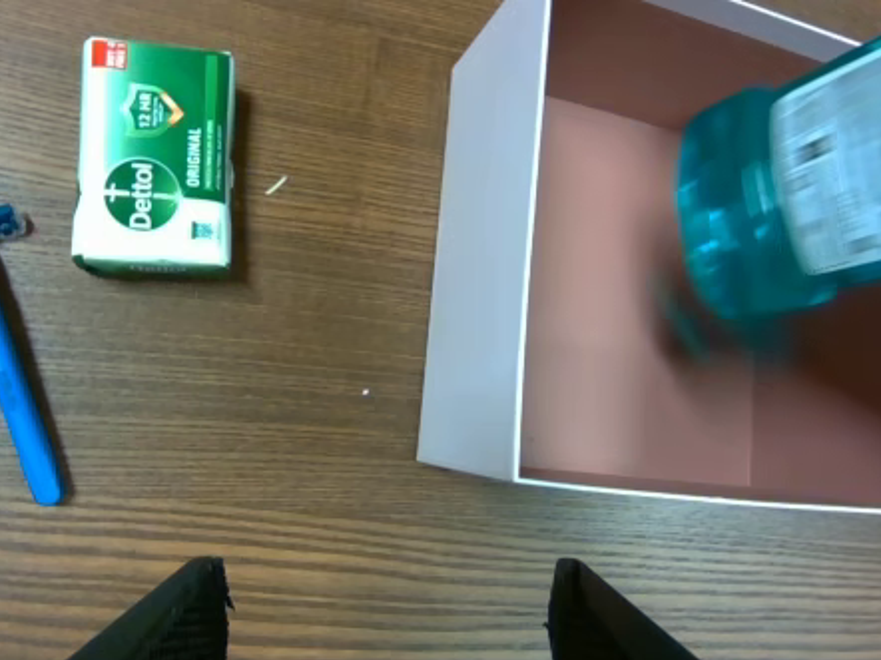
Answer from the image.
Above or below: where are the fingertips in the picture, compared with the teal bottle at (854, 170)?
Below.
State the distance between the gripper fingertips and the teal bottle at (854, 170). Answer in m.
0.181 m.
